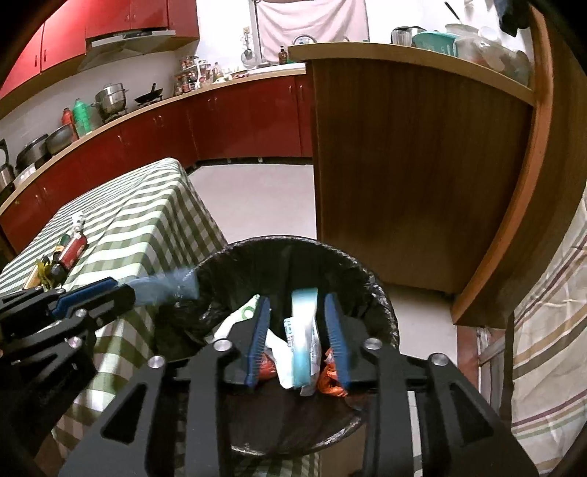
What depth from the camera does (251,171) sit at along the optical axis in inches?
67.97

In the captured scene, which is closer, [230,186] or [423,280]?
[423,280]

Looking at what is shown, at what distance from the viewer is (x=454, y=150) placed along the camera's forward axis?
38.2 cm

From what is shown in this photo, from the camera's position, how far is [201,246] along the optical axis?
0.335m

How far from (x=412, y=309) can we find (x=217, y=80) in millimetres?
2314

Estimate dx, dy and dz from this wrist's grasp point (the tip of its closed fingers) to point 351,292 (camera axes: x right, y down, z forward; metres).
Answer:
(0.055, 0.009, 0.093)

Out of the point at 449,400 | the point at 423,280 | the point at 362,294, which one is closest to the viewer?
the point at 449,400

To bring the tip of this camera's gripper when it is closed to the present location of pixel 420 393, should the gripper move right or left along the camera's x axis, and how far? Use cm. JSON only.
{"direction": "right", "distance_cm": 4.4}

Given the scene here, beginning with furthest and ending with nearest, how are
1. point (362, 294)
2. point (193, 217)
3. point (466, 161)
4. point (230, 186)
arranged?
point (230, 186) → point (466, 161) → point (193, 217) → point (362, 294)

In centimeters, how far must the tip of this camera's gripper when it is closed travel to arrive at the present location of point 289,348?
11.9

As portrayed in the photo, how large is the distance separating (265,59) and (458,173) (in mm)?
2150

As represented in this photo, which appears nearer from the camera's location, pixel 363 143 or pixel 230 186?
pixel 363 143

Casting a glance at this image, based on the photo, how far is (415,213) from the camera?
1.732ft

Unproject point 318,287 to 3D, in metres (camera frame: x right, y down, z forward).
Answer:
(0.025, 0.045, 0.253)

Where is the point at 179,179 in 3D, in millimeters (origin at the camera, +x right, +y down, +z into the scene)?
(-175, -102, 294)

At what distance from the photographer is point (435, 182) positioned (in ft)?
1.483

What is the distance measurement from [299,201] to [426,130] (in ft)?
3.195

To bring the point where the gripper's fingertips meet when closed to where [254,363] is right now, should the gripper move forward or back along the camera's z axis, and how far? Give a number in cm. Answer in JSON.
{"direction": "back", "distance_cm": 5.5}

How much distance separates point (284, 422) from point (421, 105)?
0.562 meters

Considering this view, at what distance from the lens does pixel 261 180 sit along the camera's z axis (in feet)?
5.179

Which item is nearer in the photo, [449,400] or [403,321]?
[449,400]

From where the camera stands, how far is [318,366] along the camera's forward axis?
20.5 cm

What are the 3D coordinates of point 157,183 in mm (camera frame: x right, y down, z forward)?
(-213, -98, 287)

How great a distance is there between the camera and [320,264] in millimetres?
245

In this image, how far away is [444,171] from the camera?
1.394 feet

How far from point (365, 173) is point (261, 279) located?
385mm

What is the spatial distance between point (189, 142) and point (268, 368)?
2080mm
